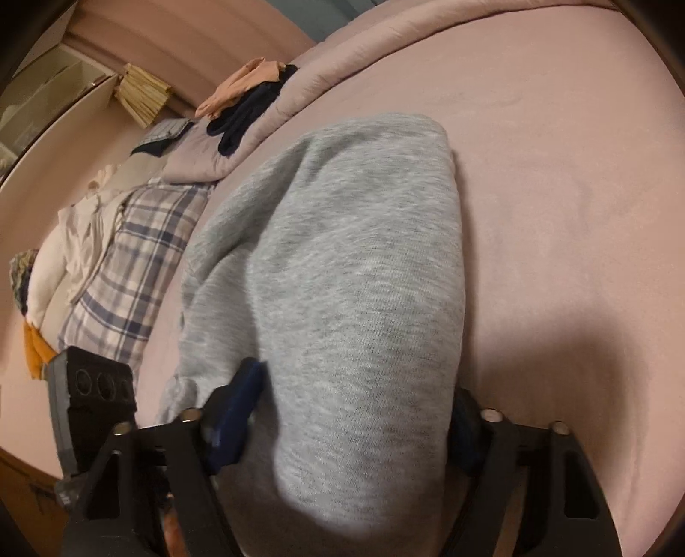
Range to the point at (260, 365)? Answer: ~11 cm
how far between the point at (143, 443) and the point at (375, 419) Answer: ~8 cm
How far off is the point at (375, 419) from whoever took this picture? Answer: ~7 cm
